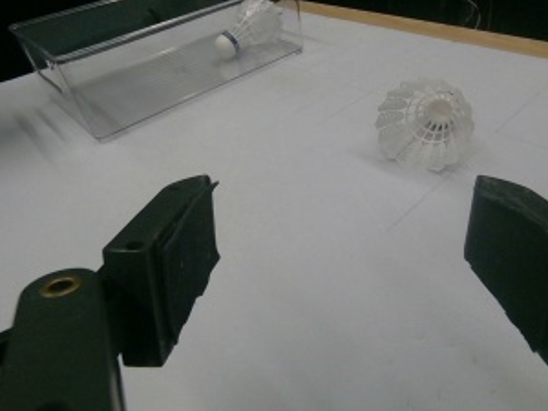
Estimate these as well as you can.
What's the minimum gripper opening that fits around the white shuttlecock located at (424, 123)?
It's about 0.060 m across.
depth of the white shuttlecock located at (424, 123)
0.260 m or so.
